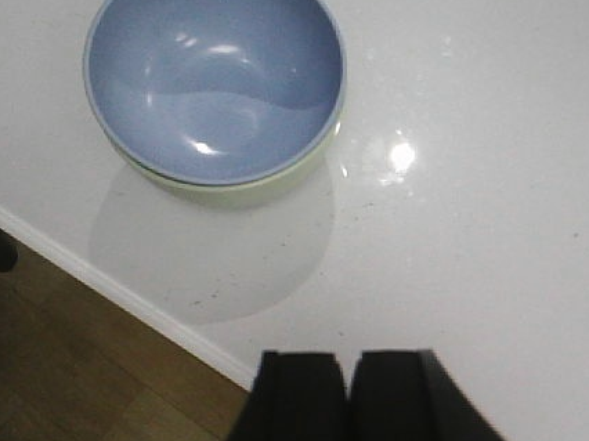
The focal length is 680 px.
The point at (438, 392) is 10 inches above the work surface.
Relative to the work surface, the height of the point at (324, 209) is 0 inches.
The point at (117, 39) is 3 inches above the work surface.
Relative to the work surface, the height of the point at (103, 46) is 3 inches.
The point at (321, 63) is 2 inches above the work surface.
